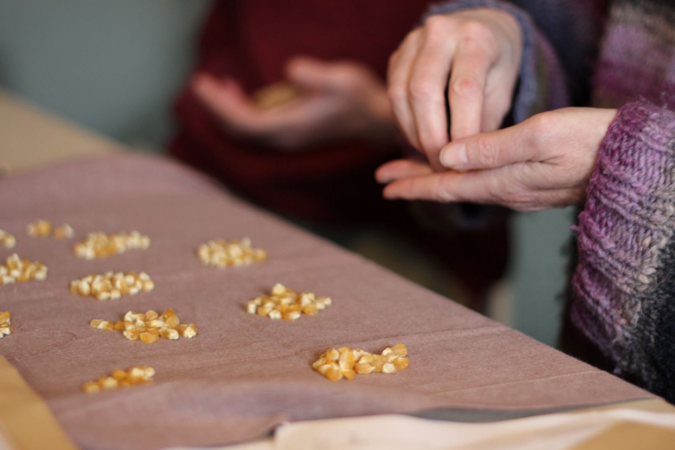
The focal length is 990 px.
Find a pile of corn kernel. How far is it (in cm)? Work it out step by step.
Pixel: (148, 326)
Edge pixels: (89, 324), (196, 328)
Size in pixels = √((196 - 89)² + (328 - 324)²) = 107 px
Real size ≈ 8.5 cm
Depth = focal length · real size / size in pixels = 990 · 8.5 / 107 = 78.6 cm
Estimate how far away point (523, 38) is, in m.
1.08
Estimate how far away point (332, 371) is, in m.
0.72
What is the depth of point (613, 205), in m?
0.80
